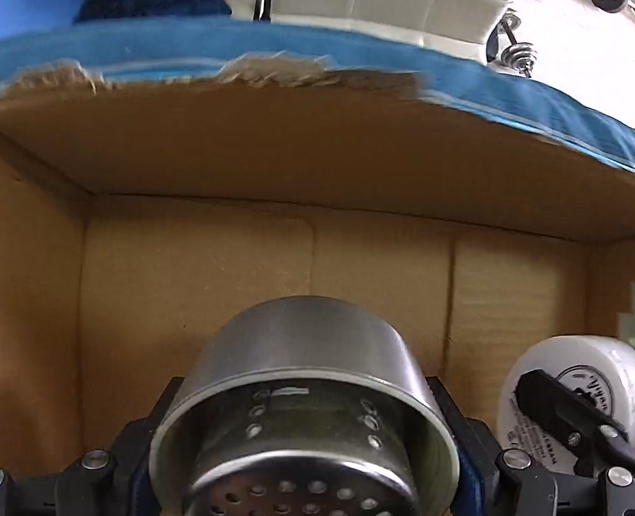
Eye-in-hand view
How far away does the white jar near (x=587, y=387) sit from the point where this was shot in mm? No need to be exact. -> 120 mm.
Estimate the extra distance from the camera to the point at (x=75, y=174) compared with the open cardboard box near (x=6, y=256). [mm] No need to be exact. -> 34 mm.
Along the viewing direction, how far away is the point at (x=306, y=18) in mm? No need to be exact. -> 556 mm.
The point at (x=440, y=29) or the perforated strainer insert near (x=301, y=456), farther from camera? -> The point at (x=440, y=29).
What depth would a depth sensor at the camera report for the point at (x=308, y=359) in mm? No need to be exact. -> 73 mm.
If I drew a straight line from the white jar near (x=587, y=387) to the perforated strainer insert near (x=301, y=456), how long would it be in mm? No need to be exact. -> 128 mm.
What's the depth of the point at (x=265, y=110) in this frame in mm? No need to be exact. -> 106 mm.
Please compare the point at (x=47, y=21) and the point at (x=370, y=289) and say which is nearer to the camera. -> The point at (x=370, y=289).
